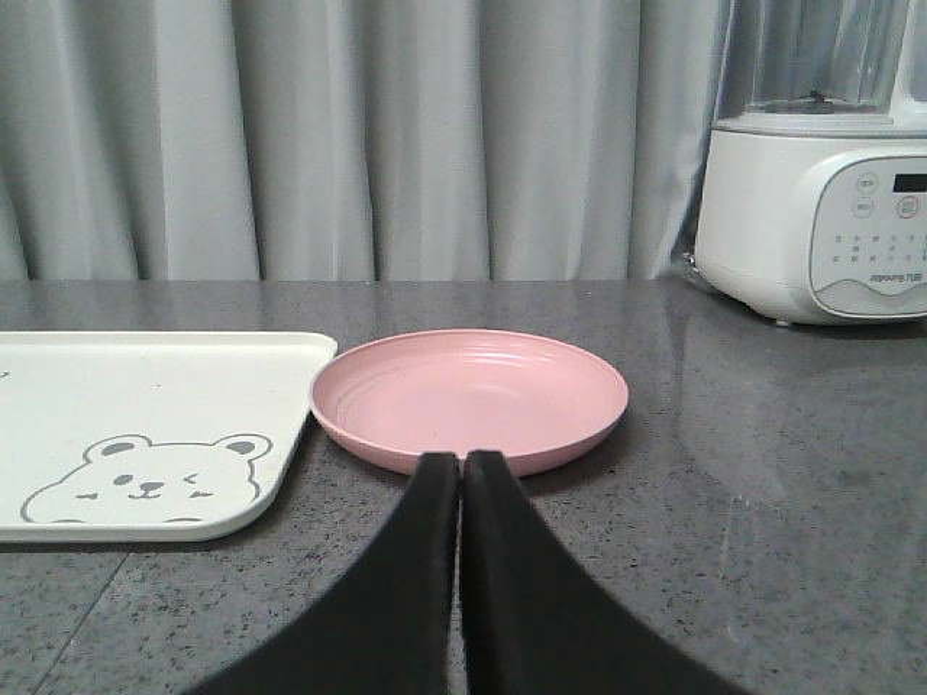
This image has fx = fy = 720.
Prompt: Which thirds line could the cream-white rectangular tray located at 139,435 reach without crossing the centre of the frame: right or left?
(A) right (B) left
Response: B

Prompt: Where should a robot be, right or left of the cream-white rectangular tray located at 139,435, to push it away from the side edge of the picture it's nearest?
(A) right (B) left
Response: B

